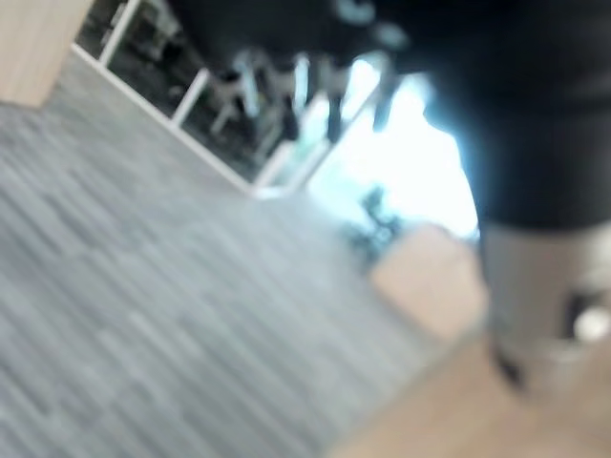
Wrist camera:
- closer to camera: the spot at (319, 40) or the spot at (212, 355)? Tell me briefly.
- The nearer one is the spot at (319, 40).
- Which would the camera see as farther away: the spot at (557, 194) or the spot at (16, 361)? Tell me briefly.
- The spot at (16, 361) sits farther back.
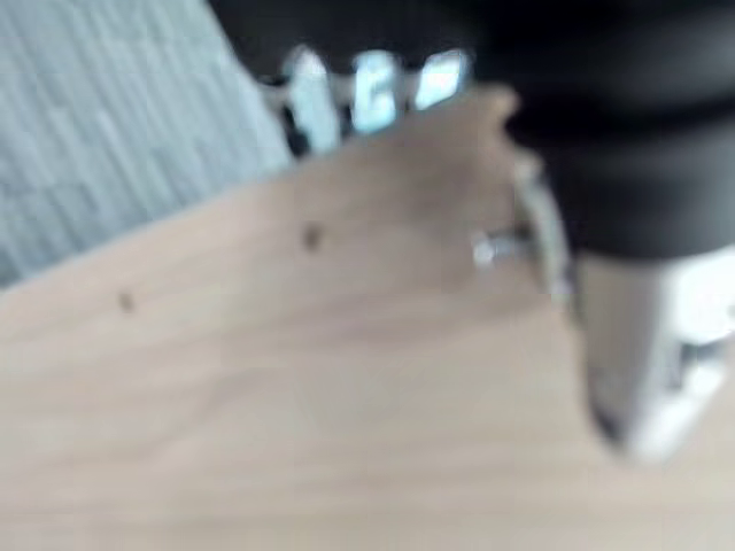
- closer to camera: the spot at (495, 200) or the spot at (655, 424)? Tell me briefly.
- The nearer one is the spot at (655, 424).
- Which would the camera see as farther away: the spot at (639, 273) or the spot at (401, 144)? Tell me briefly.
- The spot at (401, 144) sits farther back.
